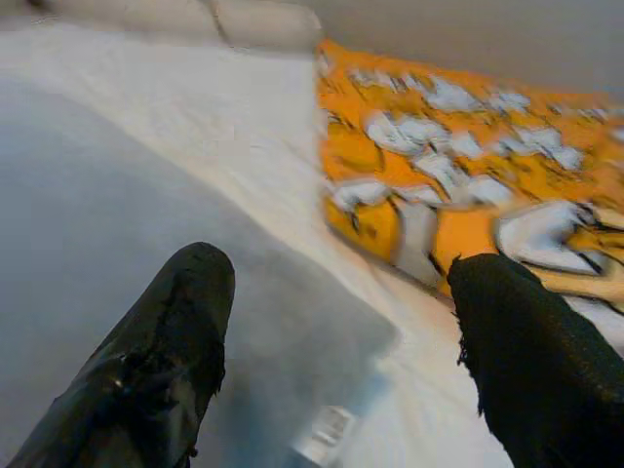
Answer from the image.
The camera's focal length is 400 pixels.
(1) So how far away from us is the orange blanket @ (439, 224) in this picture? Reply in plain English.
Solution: About 37.1 cm from the camera.
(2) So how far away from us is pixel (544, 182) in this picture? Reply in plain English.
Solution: About 58.8 cm from the camera.
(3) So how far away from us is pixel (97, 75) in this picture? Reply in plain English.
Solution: About 72.9 cm from the camera.
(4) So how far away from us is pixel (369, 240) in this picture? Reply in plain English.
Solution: About 39.5 cm from the camera.
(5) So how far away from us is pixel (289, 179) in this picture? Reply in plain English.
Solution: About 51.3 cm from the camera.
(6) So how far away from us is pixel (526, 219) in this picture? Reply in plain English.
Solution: About 36.8 cm from the camera.
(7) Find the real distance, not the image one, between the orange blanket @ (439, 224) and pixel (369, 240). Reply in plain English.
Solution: Around 6.8 cm, point to point.
